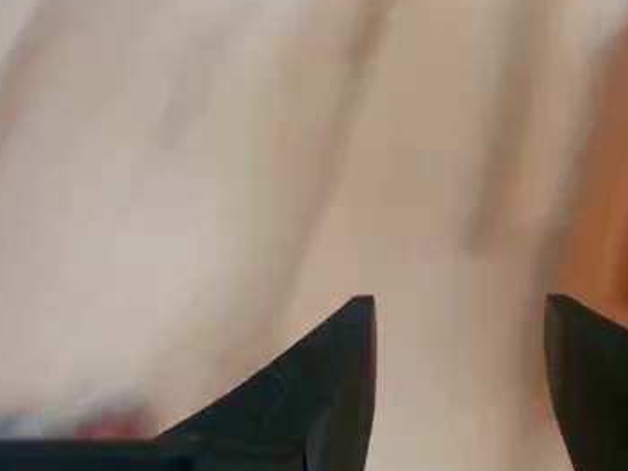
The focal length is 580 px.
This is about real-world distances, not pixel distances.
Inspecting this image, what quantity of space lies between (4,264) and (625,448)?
0.229 metres

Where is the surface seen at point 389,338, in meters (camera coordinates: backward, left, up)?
(-0.253, -0.034, -0.045)

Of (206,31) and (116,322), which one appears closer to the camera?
(116,322)

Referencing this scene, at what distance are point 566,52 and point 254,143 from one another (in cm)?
17.5

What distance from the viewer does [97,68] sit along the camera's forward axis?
0.256m

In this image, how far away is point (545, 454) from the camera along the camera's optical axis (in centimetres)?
25.4

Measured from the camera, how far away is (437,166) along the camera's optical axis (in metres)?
0.270

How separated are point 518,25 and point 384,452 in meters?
0.223

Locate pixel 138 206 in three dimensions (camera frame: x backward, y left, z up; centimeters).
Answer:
(-24.9, 6.9, 1.2)

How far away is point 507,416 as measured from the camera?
0.834ft

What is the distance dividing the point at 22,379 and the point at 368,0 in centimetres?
21.8

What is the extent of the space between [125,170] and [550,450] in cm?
22.3

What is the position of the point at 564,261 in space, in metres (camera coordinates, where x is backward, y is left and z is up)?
(-0.271, -0.124, -0.013)

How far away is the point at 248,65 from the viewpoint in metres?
0.266

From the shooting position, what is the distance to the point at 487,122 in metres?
0.279

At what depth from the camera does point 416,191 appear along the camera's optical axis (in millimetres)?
267

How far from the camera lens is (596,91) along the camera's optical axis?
0.291 meters

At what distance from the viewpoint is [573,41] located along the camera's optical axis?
0.968 feet

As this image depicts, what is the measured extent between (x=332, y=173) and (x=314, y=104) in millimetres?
34

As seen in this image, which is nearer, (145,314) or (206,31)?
(145,314)
